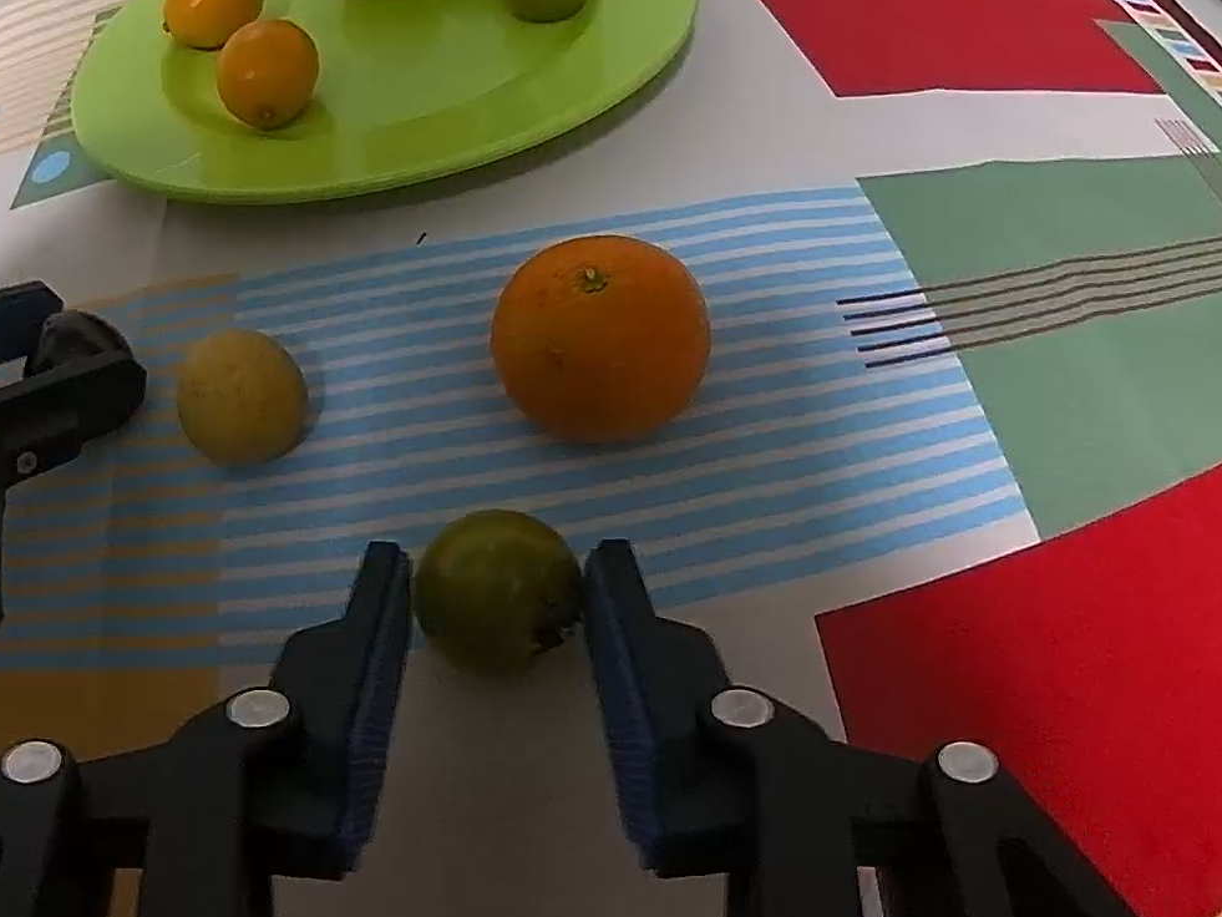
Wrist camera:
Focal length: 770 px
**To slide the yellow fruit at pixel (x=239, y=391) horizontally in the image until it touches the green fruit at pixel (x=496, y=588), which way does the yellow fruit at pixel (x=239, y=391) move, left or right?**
Right.

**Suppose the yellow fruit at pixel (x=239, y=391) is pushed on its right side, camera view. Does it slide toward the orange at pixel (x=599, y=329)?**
No.

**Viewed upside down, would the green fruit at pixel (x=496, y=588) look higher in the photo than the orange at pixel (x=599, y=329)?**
Yes.

